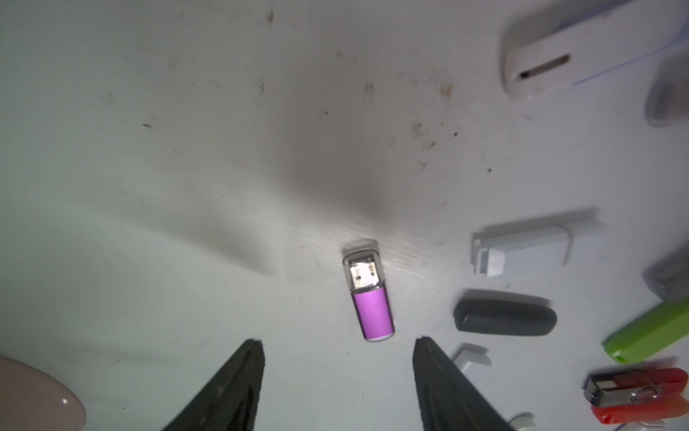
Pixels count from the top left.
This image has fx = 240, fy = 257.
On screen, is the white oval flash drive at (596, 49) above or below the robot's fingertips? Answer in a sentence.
The white oval flash drive at (596, 49) appears above the robot's fingertips in the photo.
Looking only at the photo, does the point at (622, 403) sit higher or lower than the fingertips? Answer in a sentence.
In the photo, the point at (622, 403) appears lower than the fingertips.
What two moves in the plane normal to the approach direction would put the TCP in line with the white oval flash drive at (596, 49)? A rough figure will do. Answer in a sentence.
Correction is 8 cm to the right and 10 cm up.
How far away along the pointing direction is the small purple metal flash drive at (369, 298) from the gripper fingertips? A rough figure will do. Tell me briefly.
Approximately 2 cm.
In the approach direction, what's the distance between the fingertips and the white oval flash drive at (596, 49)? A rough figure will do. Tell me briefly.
Roughly 3 cm ahead of the tips.
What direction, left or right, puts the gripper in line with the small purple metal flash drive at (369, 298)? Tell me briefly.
My answer: right.
